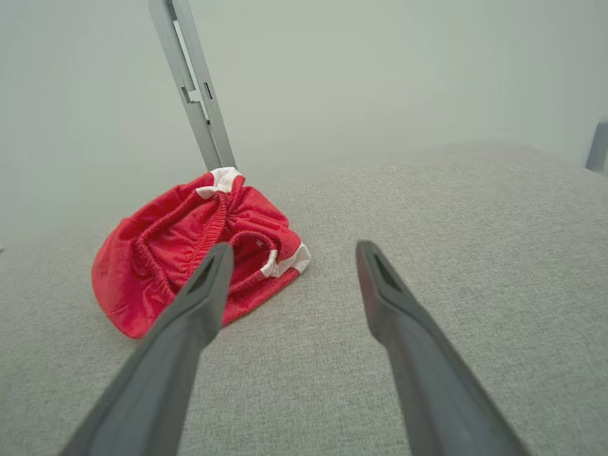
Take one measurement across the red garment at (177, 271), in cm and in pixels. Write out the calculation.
Actual span ≈ 16.3 cm
Opposite edges: (108, 316), (275, 208)
Apparent span = √((275 - 108)² + (316 - 208)²) = 199 px
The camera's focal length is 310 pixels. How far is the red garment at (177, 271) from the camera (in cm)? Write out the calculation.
Distance from the camera = focal length · actual span / apparent span = 310 · 16.3 / 199 = 25.4 cm
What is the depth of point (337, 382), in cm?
20.2
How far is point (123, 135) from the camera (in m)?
0.77
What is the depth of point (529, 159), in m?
0.41
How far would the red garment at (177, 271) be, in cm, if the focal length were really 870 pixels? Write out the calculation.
Distance from the camera = focal length · actual span / apparent span = 870 · 16.3 / 199 = 71.3 cm
